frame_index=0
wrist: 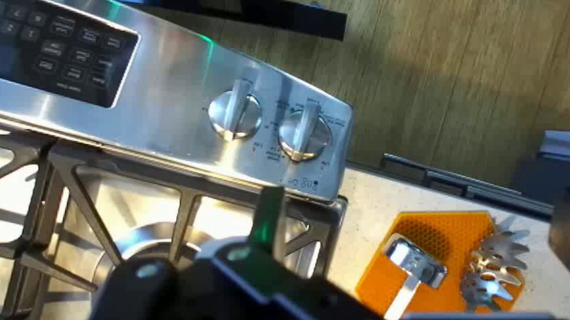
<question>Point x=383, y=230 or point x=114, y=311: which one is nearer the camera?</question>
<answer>point x=114, y=311</answer>
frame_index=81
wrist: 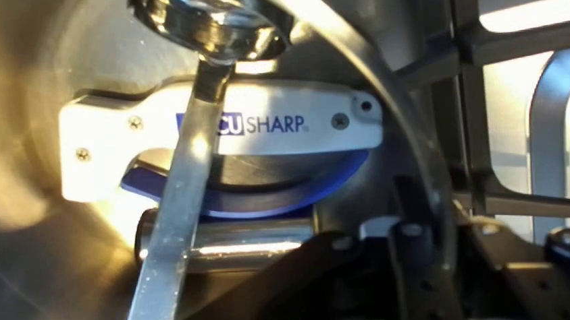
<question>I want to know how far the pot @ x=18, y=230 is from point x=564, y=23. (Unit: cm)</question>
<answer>around 24.8 centimetres</answer>
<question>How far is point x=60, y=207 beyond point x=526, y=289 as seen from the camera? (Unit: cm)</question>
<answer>around 14.3 centimetres</answer>
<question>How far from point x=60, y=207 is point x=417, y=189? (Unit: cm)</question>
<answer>around 16.7 centimetres</answer>
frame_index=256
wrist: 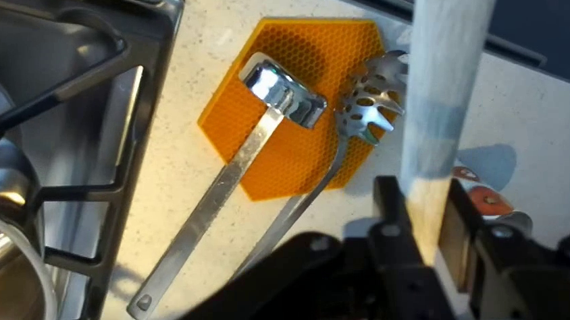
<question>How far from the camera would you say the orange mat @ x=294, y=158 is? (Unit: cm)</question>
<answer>around 44.6 centimetres</answer>
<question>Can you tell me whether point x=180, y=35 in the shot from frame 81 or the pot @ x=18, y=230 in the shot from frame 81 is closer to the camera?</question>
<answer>point x=180, y=35 in the shot from frame 81</answer>
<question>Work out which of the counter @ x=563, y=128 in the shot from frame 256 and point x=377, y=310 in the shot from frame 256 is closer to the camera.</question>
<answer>point x=377, y=310 in the shot from frame 256</answer>
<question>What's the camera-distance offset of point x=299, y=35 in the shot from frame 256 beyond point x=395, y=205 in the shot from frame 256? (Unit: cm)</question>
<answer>around 24.2 centimetres</answer>
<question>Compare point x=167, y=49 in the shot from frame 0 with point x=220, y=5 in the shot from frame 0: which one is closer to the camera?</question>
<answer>point x=167, y=49 in the shot from frame 0</answer>
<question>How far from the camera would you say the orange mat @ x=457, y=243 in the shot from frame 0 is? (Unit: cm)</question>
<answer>around 52.4 centimetres</answer>
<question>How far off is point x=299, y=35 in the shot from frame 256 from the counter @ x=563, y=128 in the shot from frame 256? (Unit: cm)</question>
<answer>around 39.4 centimetres</answer>
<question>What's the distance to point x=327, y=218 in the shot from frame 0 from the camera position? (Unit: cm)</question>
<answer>around 48.6 centimetres</answer>
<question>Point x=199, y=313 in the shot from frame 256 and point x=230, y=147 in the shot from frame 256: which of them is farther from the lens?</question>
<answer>point x=230, y=147 in the shot from frame 256</answer>
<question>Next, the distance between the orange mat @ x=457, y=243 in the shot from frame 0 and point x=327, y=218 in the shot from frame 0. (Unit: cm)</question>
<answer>around 15.4 centimetres</answer>
